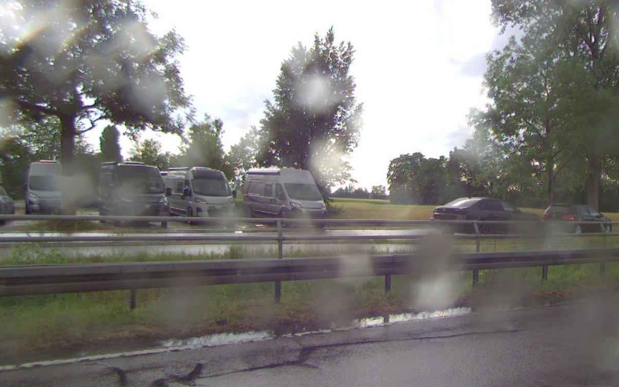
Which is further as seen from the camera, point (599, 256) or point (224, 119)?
point (224, 119)

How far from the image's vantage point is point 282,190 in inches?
921

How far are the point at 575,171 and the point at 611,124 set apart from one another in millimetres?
4476

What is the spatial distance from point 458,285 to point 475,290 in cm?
59

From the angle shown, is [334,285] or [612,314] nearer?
[612,314]

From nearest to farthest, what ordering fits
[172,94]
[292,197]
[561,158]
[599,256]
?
1. [599,256]
2. [172,94]
3. [292,197]
4. [561,158]

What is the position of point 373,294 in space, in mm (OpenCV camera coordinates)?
(1024, 1552, 7979)

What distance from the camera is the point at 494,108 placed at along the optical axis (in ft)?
109

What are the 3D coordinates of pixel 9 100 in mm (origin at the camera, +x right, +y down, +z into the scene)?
(-11043, -3293, 20109)

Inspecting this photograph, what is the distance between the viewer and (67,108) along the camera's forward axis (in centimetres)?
1788

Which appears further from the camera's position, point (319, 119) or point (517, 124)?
point (319, 119)

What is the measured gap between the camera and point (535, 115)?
31.5 m

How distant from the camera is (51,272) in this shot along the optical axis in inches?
236

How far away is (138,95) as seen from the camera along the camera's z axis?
59.7ft

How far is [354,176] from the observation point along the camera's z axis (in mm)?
37679

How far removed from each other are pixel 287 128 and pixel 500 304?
91.5 ft

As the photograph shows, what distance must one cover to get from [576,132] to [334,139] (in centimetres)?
1699

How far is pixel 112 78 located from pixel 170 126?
4.09 m

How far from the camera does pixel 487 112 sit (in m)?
33.0

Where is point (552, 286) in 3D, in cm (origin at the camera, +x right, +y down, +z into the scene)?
(453, 166, 904)

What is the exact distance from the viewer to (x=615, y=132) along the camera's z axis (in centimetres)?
3098

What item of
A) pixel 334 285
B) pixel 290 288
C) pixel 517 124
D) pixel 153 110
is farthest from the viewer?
pixel 517 124

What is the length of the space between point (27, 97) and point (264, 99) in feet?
67.7
